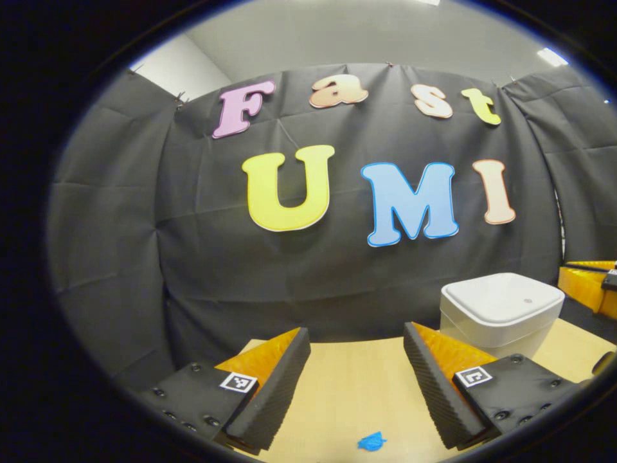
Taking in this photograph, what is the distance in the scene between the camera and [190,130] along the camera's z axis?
2.028 ft

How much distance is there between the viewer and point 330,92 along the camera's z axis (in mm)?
517

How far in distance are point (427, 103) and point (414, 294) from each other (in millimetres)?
685

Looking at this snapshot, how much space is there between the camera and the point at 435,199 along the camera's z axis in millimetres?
465

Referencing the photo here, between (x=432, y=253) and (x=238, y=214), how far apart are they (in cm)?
56.3

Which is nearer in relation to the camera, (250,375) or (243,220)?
(250,375)

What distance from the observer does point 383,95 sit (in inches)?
19.13

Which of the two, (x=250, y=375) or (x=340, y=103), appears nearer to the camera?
(x=250, y=375)

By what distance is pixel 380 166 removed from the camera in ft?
1.618

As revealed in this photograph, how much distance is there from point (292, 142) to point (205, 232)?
40.5cm

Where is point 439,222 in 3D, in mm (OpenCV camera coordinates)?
(343, -31, 465)

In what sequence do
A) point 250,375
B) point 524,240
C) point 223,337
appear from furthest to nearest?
point 223,337, point 524,240, point 250,375

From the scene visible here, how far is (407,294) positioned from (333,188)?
0.391m

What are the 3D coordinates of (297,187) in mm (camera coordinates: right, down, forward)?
(-31, -134, 546)

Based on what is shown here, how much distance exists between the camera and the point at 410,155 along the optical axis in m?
0.478

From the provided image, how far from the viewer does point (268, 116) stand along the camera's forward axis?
560 millimetres

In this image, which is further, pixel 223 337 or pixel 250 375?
pixel 223 337

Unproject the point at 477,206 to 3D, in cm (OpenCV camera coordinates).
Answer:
(48.0, -9.0, 44.2)

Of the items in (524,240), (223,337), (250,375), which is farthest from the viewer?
(223,337)

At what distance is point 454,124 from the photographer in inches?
17.59

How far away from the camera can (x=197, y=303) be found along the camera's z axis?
24.69 inches

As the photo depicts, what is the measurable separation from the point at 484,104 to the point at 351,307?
946 millimetres

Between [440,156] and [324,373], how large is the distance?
0.733 m
